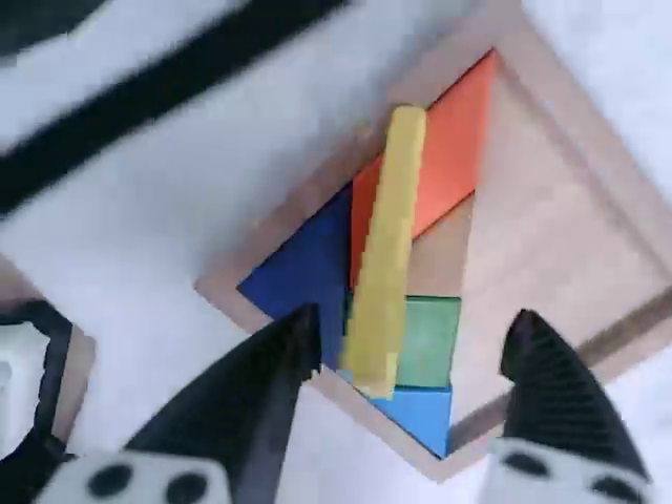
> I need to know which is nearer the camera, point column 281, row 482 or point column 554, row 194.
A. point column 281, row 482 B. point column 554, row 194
B
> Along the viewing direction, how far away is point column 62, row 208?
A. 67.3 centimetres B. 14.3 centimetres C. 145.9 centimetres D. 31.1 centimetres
B
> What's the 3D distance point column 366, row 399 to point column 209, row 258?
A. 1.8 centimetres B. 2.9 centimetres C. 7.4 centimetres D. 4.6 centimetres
C
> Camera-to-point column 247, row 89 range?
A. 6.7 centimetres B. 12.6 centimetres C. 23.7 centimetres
B
